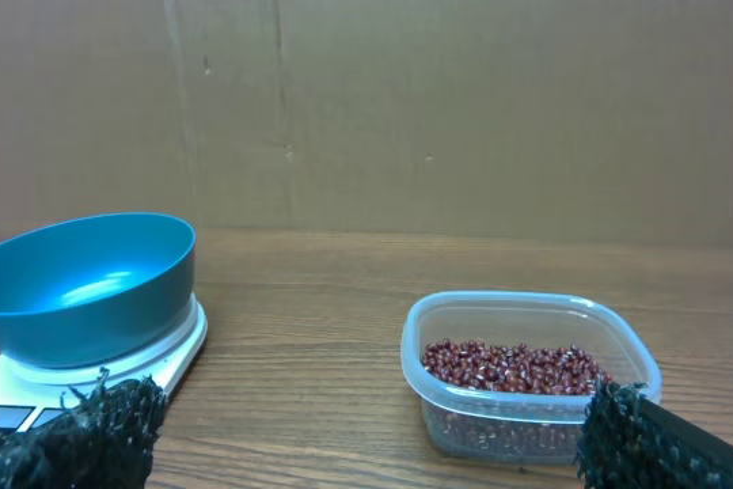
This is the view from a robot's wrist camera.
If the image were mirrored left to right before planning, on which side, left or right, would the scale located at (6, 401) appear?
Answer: right
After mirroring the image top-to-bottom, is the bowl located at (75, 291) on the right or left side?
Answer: left
